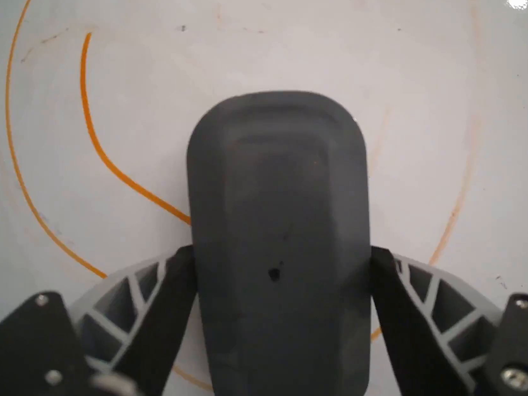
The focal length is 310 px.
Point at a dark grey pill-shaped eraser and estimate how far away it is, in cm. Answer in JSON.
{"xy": [275, 160], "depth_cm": 9.1}
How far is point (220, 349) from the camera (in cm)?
9.6
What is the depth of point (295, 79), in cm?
11.8
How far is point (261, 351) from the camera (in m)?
0.094
